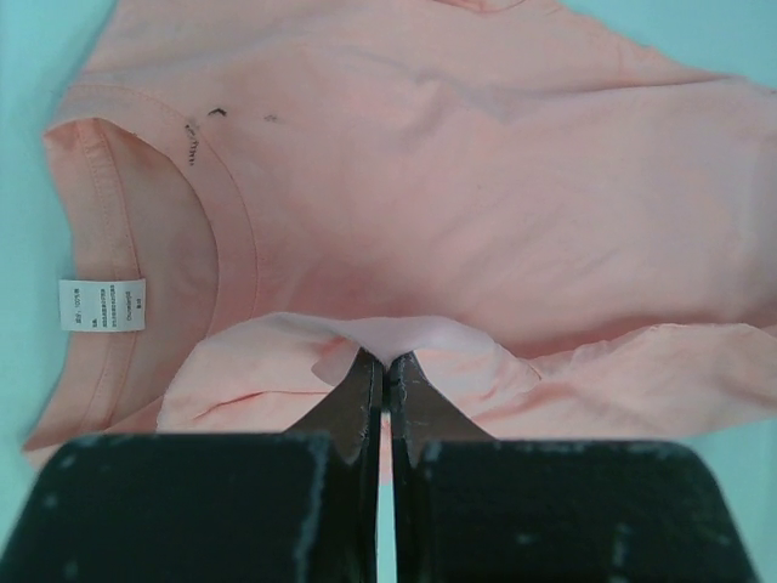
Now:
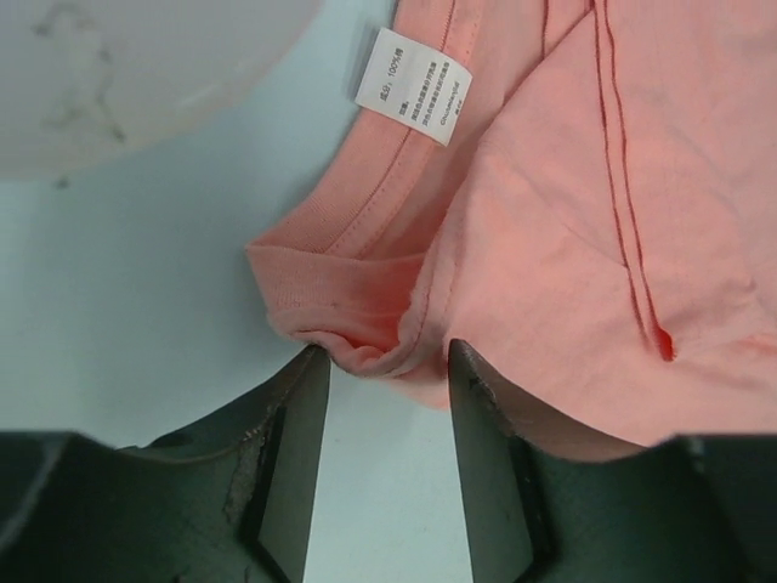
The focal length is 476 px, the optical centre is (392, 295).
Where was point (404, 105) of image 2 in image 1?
[94, 321]
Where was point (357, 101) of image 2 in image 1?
[64, 329]
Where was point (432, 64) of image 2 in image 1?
[102, 290]
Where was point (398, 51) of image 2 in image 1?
[76, 290]
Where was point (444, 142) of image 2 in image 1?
[140, 328]
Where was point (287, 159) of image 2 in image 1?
[27, 384]
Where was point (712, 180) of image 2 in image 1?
[401, 249]
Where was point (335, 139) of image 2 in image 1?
[58, 357]
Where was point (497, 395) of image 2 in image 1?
on the gripper
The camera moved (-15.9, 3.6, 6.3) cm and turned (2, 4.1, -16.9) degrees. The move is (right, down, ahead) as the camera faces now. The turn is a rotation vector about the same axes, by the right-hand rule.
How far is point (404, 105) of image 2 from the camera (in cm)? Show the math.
In image 1: (94, 321)
Lens distortion: small
Corrected for the turn = (94, 321) rotated by (-2, -4.1, 16.9) degrees = (48, 242)
Shift in x = 48 - 404 = -356 px
Pixels from centre = 48 - 392 = -344 px
Depth = (focal length * move right - pixels from centre * move ahead) / shift = (476 * (-15.9) - (-344) * 6.3) / (-356) = (-7568.4 - (-2167.2)) / (-356) = -5401.2 / (-356) = 15.2 cm
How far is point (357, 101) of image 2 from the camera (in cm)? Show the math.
In image 1: (64, 329)
Lens distortion: small
Corrected for the turn = (64, 329) rotated by (-2, -4.1, 16.9) degrees = (14, 240)
Shift in x = 14 - 357 = -343 px
Pixels from centre = 14 - 392 = -378 px
Depth = (focal length * move right - pixels from centre * move ahead) / shift = (476 * (-15.9) - (-378) * 6.3) / (-343) = (-7568.4 - (-2381.4)) / (-343) = -5187 / (-343) = 15.1 cm
